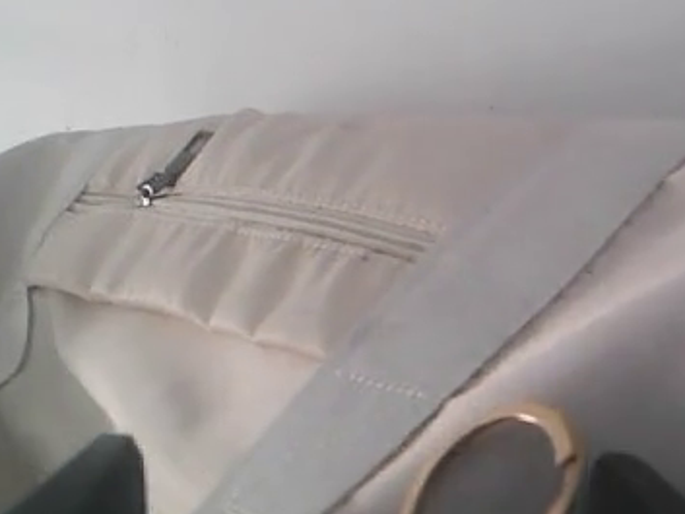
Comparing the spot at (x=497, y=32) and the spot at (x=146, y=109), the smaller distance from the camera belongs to the spot at (x=497, y=32).
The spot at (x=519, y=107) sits 30.8 cm from the camera.
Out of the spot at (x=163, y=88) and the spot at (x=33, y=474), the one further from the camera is the spot at (x=163, y=88).
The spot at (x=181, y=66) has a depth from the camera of 45.4 cm.
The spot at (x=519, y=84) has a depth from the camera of 30.9 cm.
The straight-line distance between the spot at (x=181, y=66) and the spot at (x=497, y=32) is 18.7 cm.
